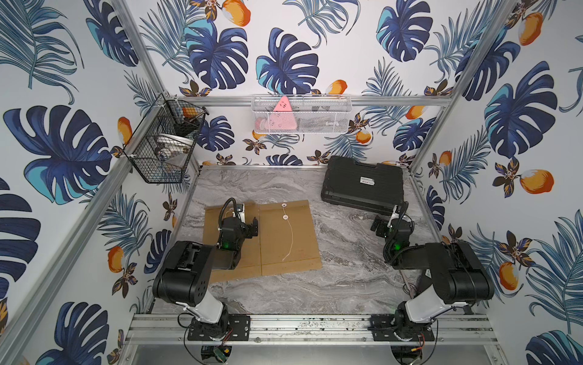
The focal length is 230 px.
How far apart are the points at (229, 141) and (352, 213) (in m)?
0.708
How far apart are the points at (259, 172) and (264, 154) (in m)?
0.101
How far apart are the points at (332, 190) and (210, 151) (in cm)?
68.2
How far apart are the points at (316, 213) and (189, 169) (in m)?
0.715
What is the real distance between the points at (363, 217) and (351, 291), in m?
0.344
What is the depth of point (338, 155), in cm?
122.6
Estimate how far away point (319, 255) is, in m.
0.930
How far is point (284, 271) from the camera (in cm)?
89.1
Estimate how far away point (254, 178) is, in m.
1.198
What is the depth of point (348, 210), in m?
1.068
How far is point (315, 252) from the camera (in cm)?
94.1
